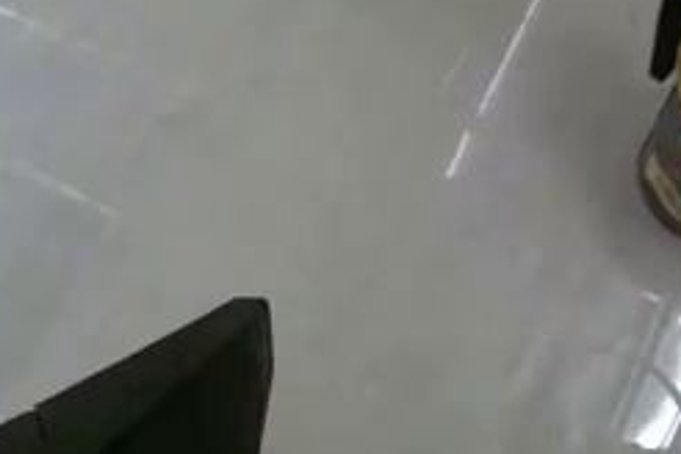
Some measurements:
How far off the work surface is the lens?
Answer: 311 mm.
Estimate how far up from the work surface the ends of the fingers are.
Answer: 200 mm.
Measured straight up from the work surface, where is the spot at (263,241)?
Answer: 0 mm.
